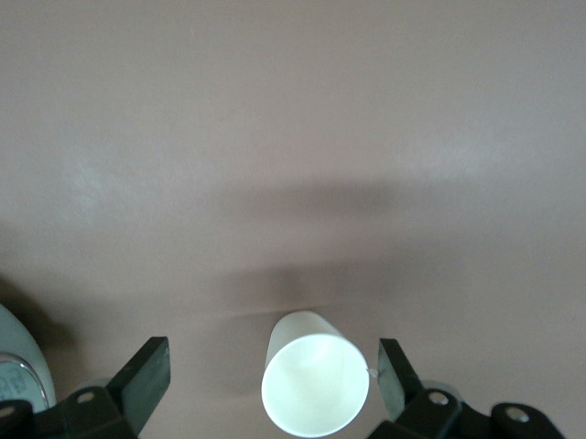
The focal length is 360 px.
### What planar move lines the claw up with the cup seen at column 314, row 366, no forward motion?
right: 2.7 centimetres, then down: 8.3 centimetres

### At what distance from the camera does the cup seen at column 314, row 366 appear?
around 32.6 centimetres

